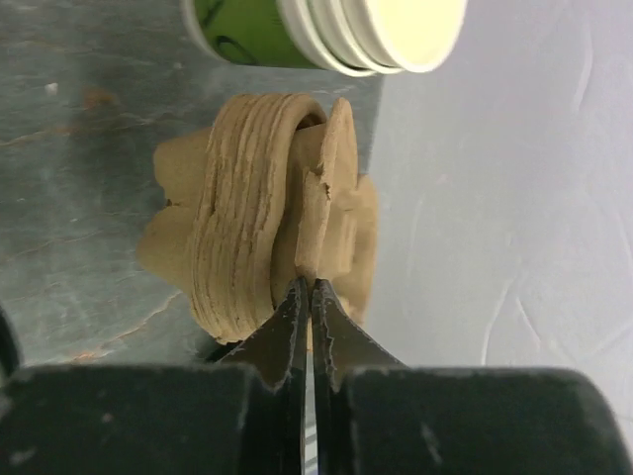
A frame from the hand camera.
distance camera to the spot at (287, 104): 0.16 m
camera-to-spot at (472, 99) distance: 0.40 m
measured depth of the spot at (553, 39): 0.35 m
far object the spot at (283, 197) vs the spot at (279, 354): the spot at (283, 197)
